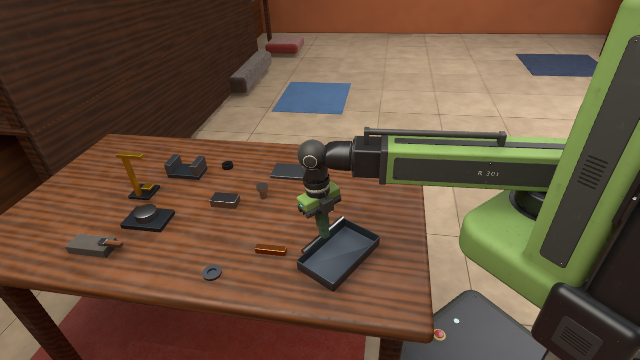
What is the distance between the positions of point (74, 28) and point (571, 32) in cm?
622.2

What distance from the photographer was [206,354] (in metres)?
1.63

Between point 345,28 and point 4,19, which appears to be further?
point 345,28

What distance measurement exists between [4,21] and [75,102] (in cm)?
47.7

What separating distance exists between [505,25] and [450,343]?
18.328 feet

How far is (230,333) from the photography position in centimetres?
171.1

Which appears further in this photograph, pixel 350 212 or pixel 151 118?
pixel 151 118

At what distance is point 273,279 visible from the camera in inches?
39.63

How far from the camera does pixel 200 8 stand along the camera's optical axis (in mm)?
3211

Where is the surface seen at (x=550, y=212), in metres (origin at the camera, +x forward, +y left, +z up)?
(0.669, -0.413, -0.058)

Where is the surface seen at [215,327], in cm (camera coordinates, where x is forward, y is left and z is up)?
(173.9, 48.7, -68.7)

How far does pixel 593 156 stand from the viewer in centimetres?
57.5

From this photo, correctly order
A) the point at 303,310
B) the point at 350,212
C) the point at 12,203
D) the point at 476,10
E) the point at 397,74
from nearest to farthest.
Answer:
the point at 303,310 < the point at 350,212 < the point at 12,203 < the point at 397,74 < the point at 476,10

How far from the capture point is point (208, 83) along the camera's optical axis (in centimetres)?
344.8

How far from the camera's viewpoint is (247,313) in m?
0.94

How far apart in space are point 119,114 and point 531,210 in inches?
91.64

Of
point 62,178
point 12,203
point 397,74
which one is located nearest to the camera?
point 62,178

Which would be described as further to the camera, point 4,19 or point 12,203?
point 12,203

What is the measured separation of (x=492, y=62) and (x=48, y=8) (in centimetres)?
448.9

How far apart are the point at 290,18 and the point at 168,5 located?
11.798 feet

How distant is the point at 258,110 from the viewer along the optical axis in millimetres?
3721

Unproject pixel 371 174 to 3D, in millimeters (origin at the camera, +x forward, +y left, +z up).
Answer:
(876, -121, 13)

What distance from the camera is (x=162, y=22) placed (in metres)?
2.70
